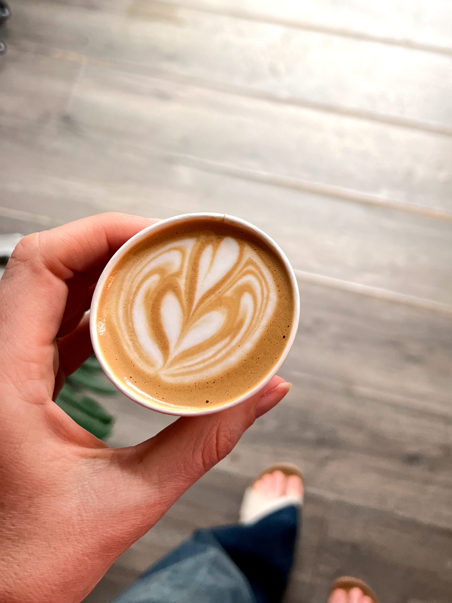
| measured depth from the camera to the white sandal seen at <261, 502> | 923 mm |
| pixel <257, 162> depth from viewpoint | 984 mm |
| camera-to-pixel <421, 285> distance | 954 mm |
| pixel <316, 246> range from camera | 964 mm |
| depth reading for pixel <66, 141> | 1006 mm |
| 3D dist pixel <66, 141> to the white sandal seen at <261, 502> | 636 mm |
